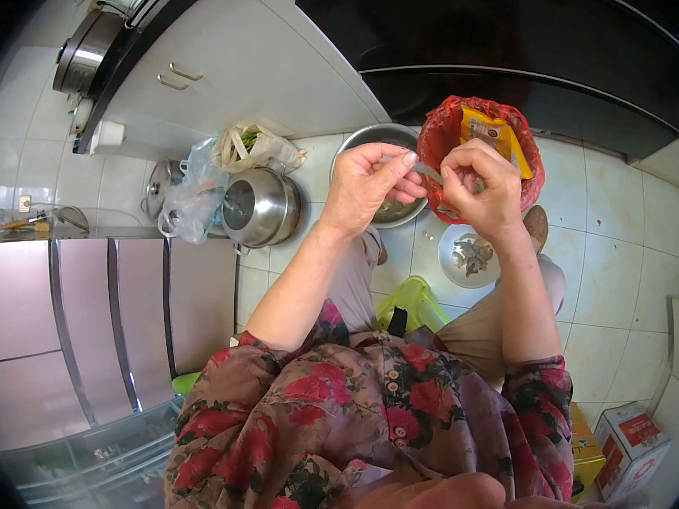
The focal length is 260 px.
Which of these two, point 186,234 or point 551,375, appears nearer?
point 551,375

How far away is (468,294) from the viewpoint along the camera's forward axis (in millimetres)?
778

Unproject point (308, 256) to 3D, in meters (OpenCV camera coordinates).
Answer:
(-0.034, 0.002, 0.290)

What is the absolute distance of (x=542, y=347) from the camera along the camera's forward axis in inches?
9.54

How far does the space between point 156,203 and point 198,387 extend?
1124 millimetres

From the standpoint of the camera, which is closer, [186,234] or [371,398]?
[371,398]

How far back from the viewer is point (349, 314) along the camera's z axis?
477 millimetres

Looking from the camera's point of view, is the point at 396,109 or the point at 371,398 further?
the point at 396,109

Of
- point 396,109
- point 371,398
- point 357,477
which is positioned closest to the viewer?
point 357,477

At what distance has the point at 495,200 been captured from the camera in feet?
0.684

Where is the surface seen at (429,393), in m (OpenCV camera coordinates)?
(0.102, 0.159, 0.257)

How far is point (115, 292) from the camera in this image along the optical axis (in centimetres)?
61.7

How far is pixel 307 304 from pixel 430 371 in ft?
0.564

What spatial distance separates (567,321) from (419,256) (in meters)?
0.563

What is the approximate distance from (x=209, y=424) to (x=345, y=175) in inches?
11.52

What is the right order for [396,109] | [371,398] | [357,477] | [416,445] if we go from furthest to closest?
1. [396,109]
2. [371,398]
3. [416,445]
4. [357,477]

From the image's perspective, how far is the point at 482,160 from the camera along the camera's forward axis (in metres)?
0.202

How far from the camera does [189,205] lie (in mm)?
726

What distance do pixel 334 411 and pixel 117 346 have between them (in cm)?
90.0

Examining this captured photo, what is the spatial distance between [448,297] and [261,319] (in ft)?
2.081

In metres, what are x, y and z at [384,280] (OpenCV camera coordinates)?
(0.149, 0.084, 0.855)

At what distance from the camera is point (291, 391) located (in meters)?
0.234

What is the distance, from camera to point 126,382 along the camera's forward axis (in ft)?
2.099
